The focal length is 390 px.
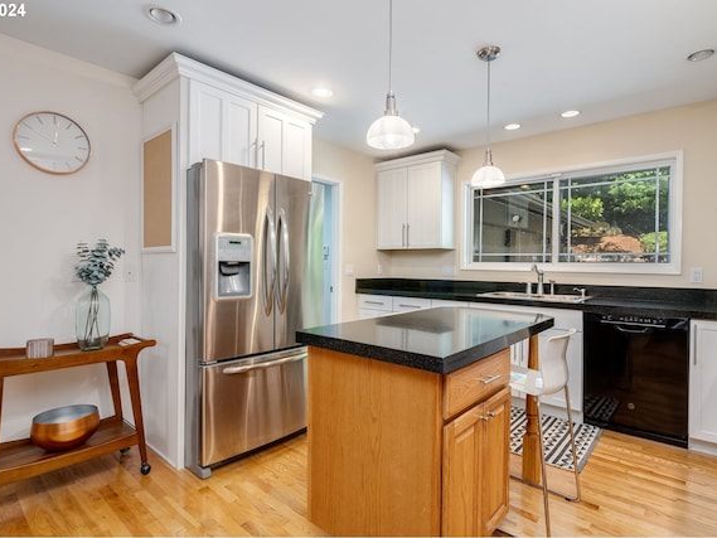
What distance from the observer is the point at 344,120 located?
341 cm

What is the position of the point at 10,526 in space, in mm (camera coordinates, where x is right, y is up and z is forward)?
(-1626, -1205, 1877)

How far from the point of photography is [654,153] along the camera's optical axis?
307cm

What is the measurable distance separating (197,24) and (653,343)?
11.4 feet

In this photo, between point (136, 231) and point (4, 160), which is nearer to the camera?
point (4, 160)

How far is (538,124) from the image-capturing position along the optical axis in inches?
134

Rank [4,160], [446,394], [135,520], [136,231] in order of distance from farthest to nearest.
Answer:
[136,231] → [4,160] → [135,520] → [446,394]

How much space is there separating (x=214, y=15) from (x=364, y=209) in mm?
2634

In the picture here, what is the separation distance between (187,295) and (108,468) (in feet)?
3.76

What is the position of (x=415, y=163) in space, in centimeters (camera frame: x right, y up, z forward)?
(63, 116, 423)

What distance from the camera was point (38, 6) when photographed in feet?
6.53

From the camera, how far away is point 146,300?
267 cm

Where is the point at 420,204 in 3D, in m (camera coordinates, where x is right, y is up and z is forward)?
(0.68, 0.70, 4.21)

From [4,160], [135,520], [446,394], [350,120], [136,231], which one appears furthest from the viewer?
[350,120]

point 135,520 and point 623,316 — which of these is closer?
point 135,520

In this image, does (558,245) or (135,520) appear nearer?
(135,520)

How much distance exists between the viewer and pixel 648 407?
8.77ft

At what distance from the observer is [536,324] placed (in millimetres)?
1851

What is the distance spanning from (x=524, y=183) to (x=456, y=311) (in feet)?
7.30

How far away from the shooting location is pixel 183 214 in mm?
2391

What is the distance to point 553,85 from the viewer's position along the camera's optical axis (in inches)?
105

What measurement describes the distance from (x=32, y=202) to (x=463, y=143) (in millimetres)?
3549

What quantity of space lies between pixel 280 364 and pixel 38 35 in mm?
2375
